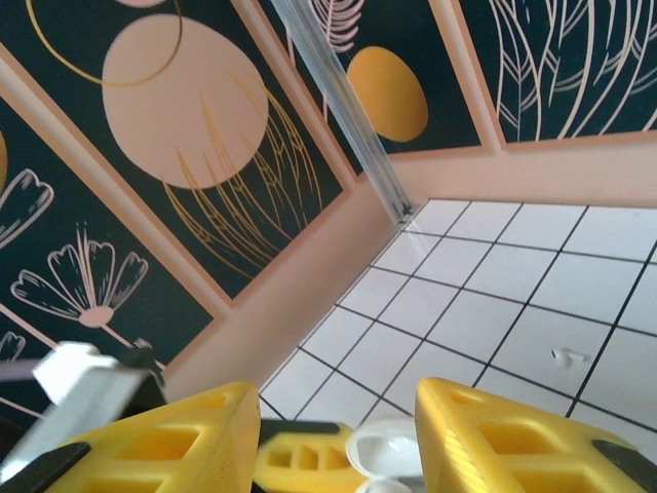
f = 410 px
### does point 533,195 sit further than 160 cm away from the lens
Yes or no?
No.

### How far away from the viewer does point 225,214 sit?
67.7 cm.

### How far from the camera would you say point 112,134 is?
56.5 cm.

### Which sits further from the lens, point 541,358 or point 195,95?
Point 195,95.

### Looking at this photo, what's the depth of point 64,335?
55.7 cm.

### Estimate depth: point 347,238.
83.1 cm.

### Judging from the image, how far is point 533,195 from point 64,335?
73.5 cm.

